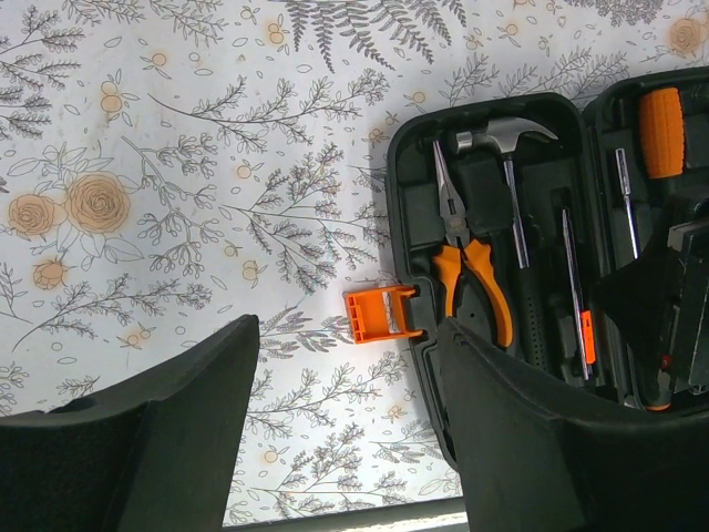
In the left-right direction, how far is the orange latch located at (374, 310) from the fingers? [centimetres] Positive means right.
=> +1.6
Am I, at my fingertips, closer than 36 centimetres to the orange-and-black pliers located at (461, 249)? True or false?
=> True.
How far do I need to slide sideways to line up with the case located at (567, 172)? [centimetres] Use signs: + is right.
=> +15.0
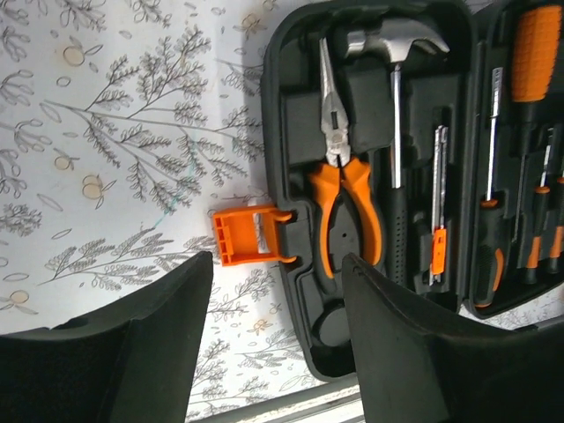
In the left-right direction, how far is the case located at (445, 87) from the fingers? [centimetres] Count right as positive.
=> +10.9
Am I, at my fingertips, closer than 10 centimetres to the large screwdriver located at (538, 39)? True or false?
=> False.
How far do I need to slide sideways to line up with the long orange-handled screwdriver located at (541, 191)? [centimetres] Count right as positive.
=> +22.4
